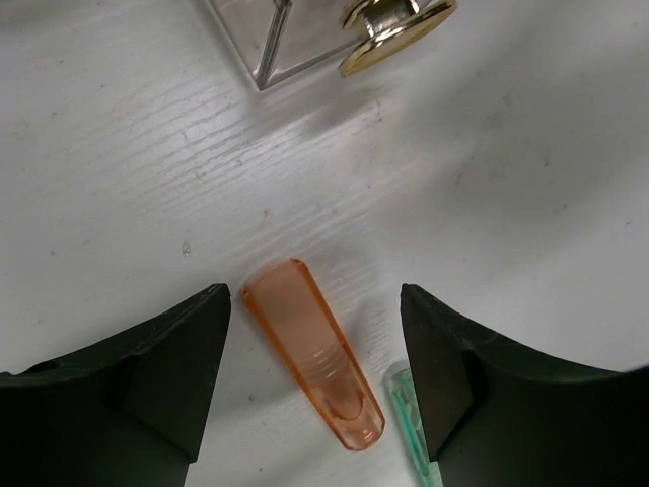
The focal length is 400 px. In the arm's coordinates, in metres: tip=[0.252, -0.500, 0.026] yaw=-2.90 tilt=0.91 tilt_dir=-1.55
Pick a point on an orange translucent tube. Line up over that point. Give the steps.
Orange translucent tube: pixel (285, 299)
Spot straight below the gripper: (307, 290)
Error right in the picture: about -0.009 m
Error up in the picture: about -0.003 m
Picture right, in the arm's axes = (cos(yaw), sin(yaw)) = (cos(-2.90), sin(-2.90)) = (-0.971, -0.239)
Picture up, in the arm's axes = (-sin(yaw), cos(yaw)) = (0.239, -0.971)
Move = error right * picture right + error up * picture up = -0.009 * (-0.971, -0.239) + (-0.003) * (0.239, -0.971) = (0.008, 0.005) m
New position = tip + move = (0.252, -0.500) + (0.008, 0.005) = (0.260, -0.495) m
Length of the move = sqrt(0.008^2 + 0.005^2) = 0.009 m
Lined up before moving (within 0.02 m)? 0.009 < 0.02, so yes
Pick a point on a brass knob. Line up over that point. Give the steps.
Brass knob: pixel (388, 25)
Spot straight below the gripper: (307, 290)
Error right in the picture: about 0.016 m
Error up in the picture: about 0.083 m
Picture right, in the arm's axes = (cos(yaw), sin(yaw)) = (cos(-2.90), sin(-2.90)) = (-0.971, -0.239)
Picture up, in the arm's axes = (-sin(yaw), cos(yaw)) = (0.239, -0.971)
Move = error right * picture right + error up * picture up = 0.016 * (-0.971, -0.239) + 0.083 * (0.239, -0.971) = (0.004, -0.084) m
New position = tip + move = (0.252, -0.500) + (0.004, -0.084) = (0.256, -0.584) m
Length of the move = sqrt(0.004^2 + (-0.084)^2) = 0.084 m
Lined up before moving (within 0.02 m)? 0.084 >= 0.02, so no
